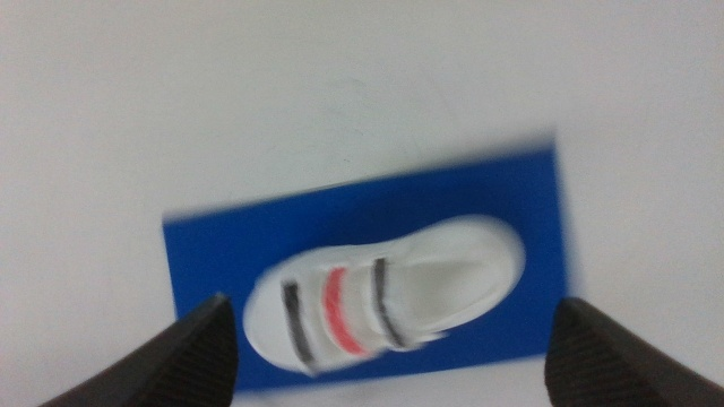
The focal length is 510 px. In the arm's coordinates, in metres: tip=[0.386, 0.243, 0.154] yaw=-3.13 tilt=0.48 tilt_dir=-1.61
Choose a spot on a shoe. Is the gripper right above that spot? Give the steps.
Shoe: pixel (385, 295)
Spot straight below the gripper: (369, 310)
Error right in the picture ~ 0.006 m
Error up in the picture ~ 0.007 m
Picture right, in the arm's axes = (cos(yaw), sin(yaw)) = (cos(-3.13), sin(-3.13)) = (-1.000, -0.012)
Picture up, in the arm's axes = (-sin(yaw), cos(yaw)) = (0.012, -1.000)
Move = error right * picture right + error up * picture up = 0.006 * (-1.000, -0.012) + 0.007 * (0.012, -1.000) = (-0.006, -0.007) m
Goal = tip + move = (0.386, 0.243) + (-0.006, -0.007) = (0.380, 0.236) m
Length of the move = sqrt((-0.006)**2 + (-0.007)**2) = 0.009 m
Lined up (within 0.02 m)? 0.009 < 0.02, so yes
